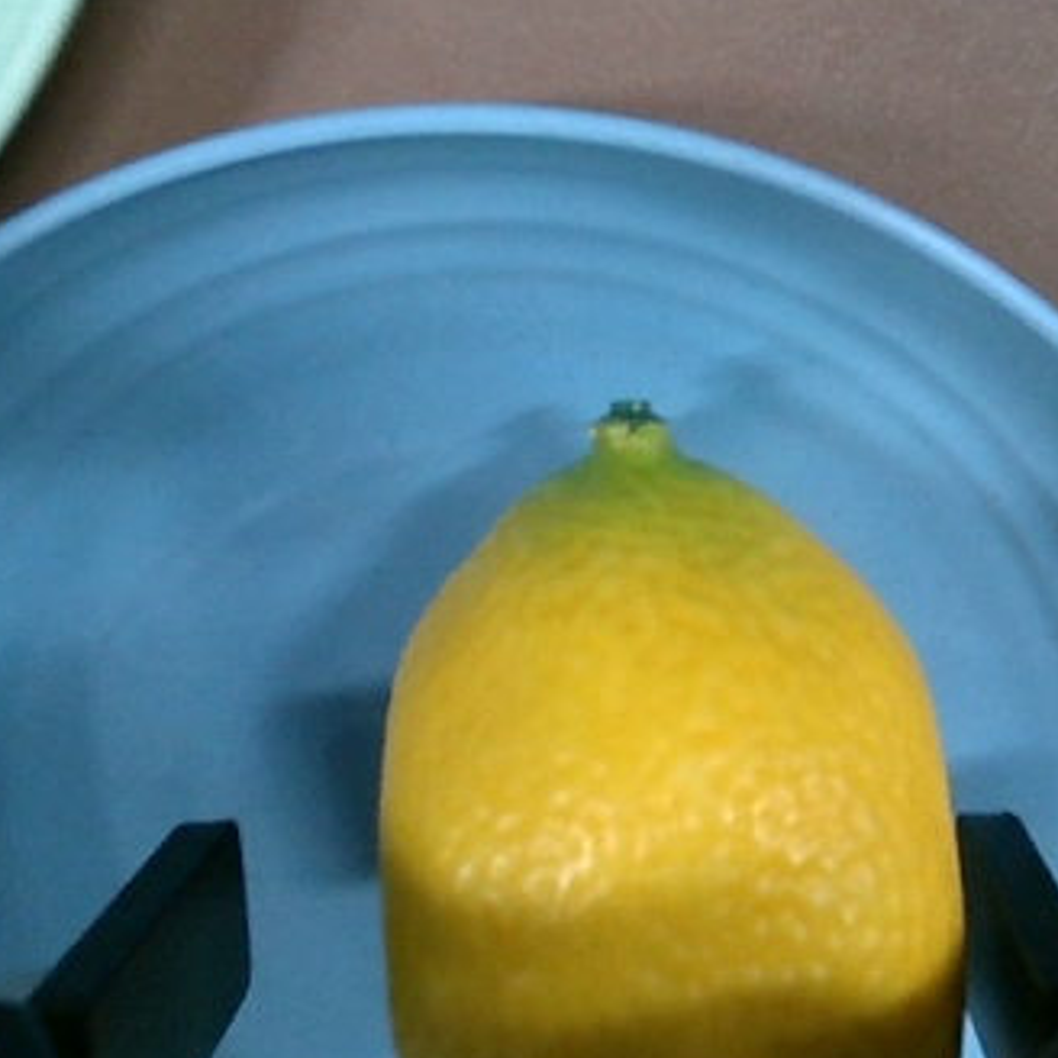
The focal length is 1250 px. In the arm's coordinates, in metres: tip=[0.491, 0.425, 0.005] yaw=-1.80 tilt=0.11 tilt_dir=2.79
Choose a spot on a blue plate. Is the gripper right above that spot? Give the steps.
Blue plate: pixel (66, 578)
Going straight down, the gripper lands at: (605, 817)
Offset right in the picture ≈ -0.063 m
Offset up in the picture ≈ 0.040 m
Picture right, in the arm's axes = (cos(yaw), sin(yaw)) = (cos(-1.80), sin(-1.80)) = (-0.227, -0.974)
Picture up, in the arm's axes = (-sin(yaw), cos(yaw)) = (0.974, -0.227)
Move = offset right * picture right + offset up * picture up = -0.063 * (-0.227, -0.974) + 0.040 * (0.974, -0.227) = (0.053, 0.052) m
Target = tip + move = (0.491, 0.425) + (0.053, 0.052) = (0.544, 0.477) m
Length of the move = sqrt(0.053^2 + 0.052^2) = 0.074 m
Lined up (within 0.02 m)? 0.074 >= 0.02, so no
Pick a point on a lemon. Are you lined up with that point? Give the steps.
Lemon: pixel (672, 901)
Going straight down, the gripper lands at: (605, 817)
Offset right in the picture ≈ 0.011 m
Offset up in the picture ≈ 0.029 m (measured in the arm's xy plane; from this camera angle, the point appears below the landing spot)
Picture right, in the arm's axes = (cos(yaw), sin(yaw)) = (cos(-1.80), sin(-1.80)) = (-0.227, -0.974)
Picture up, in the arm's axes = (-sin(yaw), cos(yaw)) = (0.974, -0.227)
Move = offset right * picture right + offset up * picture up = 0.011 * (-0.227, -0.974) + 0.029 * (0.974, -0.227) = (0.026, -0.017) m
Target = tip + move = (0.491, 0.425) + (0.026, -0.017) = (0.517, 0.408) m
Length of the move = sqrt(0.026^2 + (-0.017)^2) = 0.031 m
Lined up (within 0.02 m)? 0.031 >= 0.02, so no
